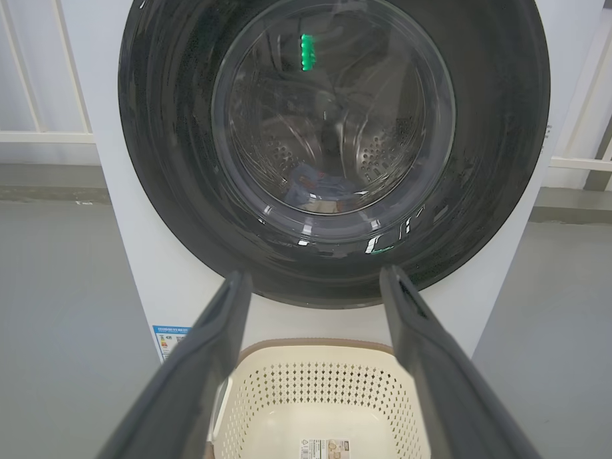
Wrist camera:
Tell me: point (22, 97) or point (314, 348), which is nearer the camera?
point (314, 348)
Depth to point (435, 273), please. (Unit: inches) Leave out the unit.
17.2
Nearer to camera: point (201, 10), or point (96, 394)?
point (201, 10)
Which would the camera see as farther away: point (48, 316) or point (243, 404)?
point (48, 316)
what's the real distance point (314, 348) to point (96, 394)
(Unit: inches) Leave out the unit.
16.0
